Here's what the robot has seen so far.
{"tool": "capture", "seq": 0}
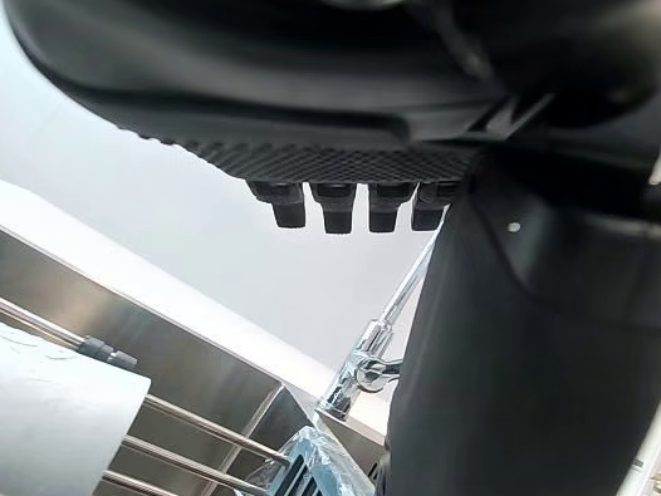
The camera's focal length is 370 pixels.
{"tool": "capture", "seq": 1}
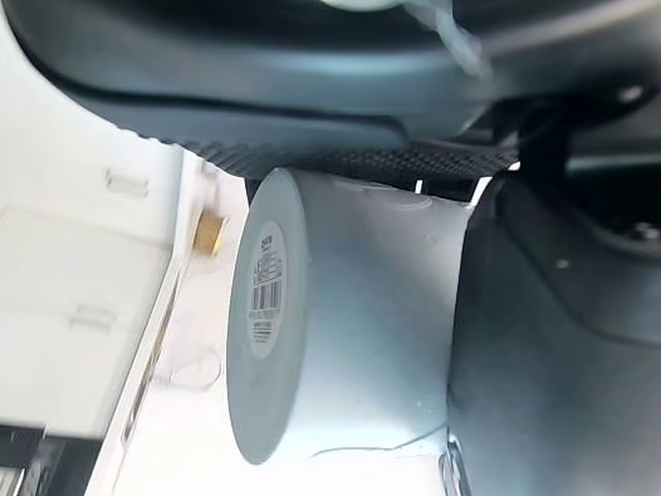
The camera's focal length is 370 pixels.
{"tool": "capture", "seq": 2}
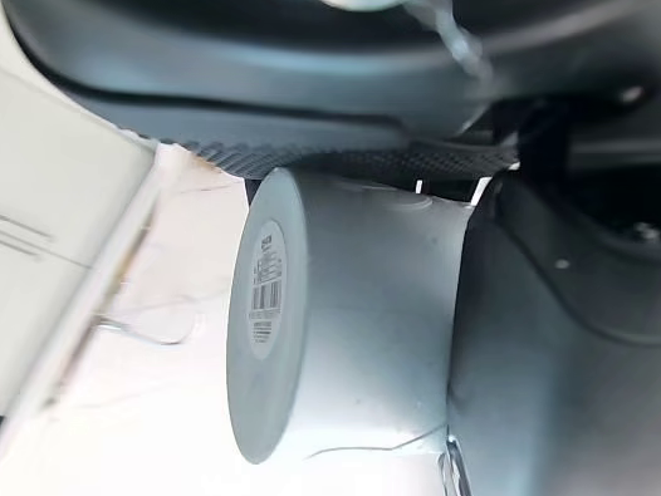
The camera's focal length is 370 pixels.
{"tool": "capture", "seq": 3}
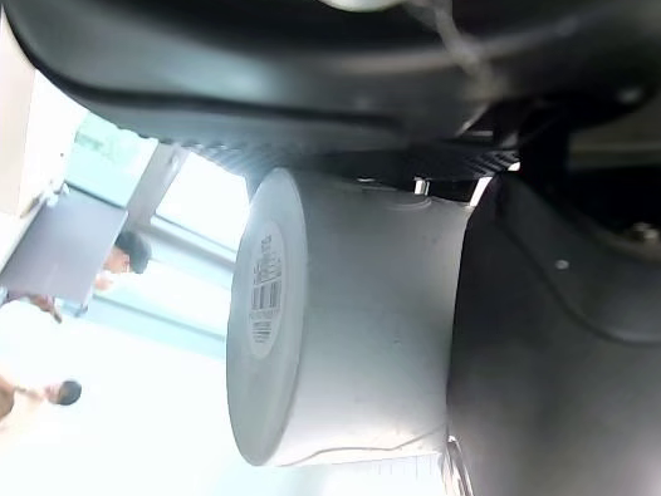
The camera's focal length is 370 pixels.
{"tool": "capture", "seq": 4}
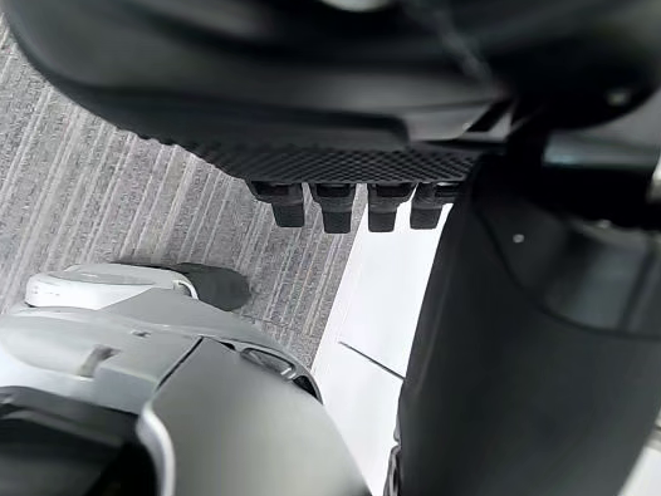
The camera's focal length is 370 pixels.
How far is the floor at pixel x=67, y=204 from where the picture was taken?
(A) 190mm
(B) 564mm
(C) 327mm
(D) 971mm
B
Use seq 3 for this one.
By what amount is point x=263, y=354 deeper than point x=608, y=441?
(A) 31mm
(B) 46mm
A
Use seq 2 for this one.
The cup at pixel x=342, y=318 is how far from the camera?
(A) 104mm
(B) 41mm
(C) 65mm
C
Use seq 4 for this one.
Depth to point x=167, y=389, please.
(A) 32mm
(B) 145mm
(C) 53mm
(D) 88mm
D
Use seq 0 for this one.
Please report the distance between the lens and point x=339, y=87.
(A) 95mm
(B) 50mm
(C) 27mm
B
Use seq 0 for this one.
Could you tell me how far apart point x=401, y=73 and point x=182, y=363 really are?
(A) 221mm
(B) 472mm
B
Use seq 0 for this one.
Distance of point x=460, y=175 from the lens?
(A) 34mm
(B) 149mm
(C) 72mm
C
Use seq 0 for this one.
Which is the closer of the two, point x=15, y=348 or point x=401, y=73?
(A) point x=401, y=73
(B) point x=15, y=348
A
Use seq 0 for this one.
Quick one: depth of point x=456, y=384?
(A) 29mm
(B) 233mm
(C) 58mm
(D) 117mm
C
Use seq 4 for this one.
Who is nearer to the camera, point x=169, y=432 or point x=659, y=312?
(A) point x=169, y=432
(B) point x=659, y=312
B
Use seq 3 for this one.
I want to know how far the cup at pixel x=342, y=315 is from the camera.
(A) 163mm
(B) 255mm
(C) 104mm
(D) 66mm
D
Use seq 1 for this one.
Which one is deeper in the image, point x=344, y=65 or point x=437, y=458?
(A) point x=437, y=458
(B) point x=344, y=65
A
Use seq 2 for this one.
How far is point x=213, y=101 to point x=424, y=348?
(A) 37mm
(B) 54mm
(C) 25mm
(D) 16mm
B
